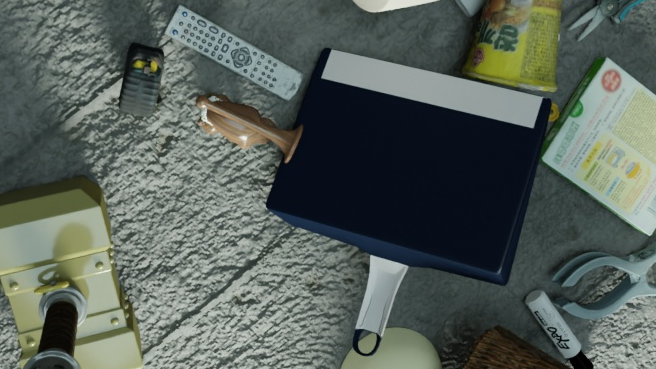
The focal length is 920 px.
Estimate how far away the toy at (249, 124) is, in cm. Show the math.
Edges: (195, 103), (298, 144)
True span across the line of sight ≈ 10.5 cm
Span in pixels = √((298 − 195)² + (144 − 103)²) = 111 px
Depth = focal length × true span / span in pixels = 920 × 10.5 / 111 = 87.0 cm
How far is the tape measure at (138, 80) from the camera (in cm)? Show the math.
Edges: (147, 45), (135, 117)
True span across the line of sight ≈ 6.6 cm
Span in pixels = √((147 − 135)² + (117 − 45)²) = 73 px
Depth = focal length × true span / span in pixels = 920 × 6.6 / 73 = 83.2 cm
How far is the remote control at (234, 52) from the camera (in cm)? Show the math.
Edges: (170, 19), (299, 88)
True span across the line of sight ≈ 14.0 cm
Span in pixels = √((299 − 170)² + (88 − 19)²) = 146 px
Depth = focal length × true span / span in pixels = 920 × 14.0 / 146 = 88.2 cm
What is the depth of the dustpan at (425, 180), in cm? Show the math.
Edges: (426, 69), (356, 349)
True span across the line of sight ≈ 27.9 cm
Span in pixels = √((426 − 356)² + (349 − 69)²) = 289 px
Depth = focal length × true span / span in pixels = 920 × 27.9 / 289 = 88.8 cm
